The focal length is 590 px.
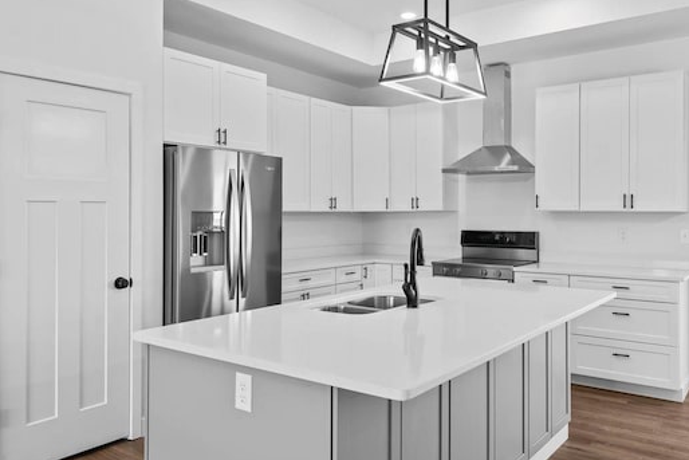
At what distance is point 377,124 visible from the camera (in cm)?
567

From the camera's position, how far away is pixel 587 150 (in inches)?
180

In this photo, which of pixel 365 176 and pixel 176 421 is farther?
pixel 365 176

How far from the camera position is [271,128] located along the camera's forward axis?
4.81 metres

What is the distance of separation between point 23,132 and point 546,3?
358 centimetres

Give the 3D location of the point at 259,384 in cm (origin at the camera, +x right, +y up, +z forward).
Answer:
(-27, -50, 193)

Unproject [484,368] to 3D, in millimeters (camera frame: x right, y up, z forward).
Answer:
(594, -584, 2470)

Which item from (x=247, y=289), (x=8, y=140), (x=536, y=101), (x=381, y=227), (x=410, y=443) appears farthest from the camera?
(x=381, y=227)

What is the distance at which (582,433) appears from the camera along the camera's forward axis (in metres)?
3.47

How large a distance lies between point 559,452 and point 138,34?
3.38 m

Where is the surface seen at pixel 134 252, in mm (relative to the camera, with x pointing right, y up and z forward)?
(-1216, -130, 3474)

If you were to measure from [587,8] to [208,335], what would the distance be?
11.7 ft

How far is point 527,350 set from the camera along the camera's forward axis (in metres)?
2.79

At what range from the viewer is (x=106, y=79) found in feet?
10.8

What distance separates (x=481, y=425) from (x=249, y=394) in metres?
1.05

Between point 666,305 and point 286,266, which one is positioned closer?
point 666,305

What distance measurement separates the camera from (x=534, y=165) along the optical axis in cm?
503

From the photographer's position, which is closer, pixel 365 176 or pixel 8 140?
pixel 8 140

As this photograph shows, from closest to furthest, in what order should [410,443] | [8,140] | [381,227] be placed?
1. [410,443]
2. [8,140]
3. [381,227]

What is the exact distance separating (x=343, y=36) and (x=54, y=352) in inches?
128

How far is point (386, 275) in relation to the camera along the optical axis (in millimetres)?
5428

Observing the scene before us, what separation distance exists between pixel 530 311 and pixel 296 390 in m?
1.27

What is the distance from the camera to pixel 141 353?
3.49 m
